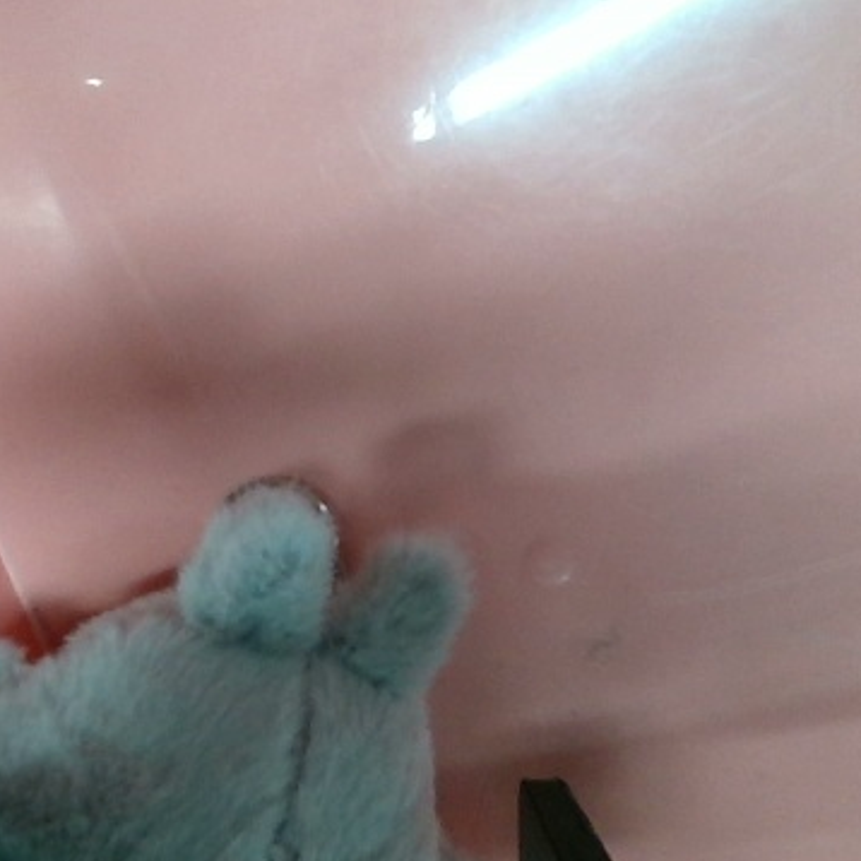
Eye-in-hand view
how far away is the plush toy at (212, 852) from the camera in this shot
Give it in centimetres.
13.5 cm, roughly.
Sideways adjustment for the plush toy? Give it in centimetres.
0.3 cm to the left, roughly.
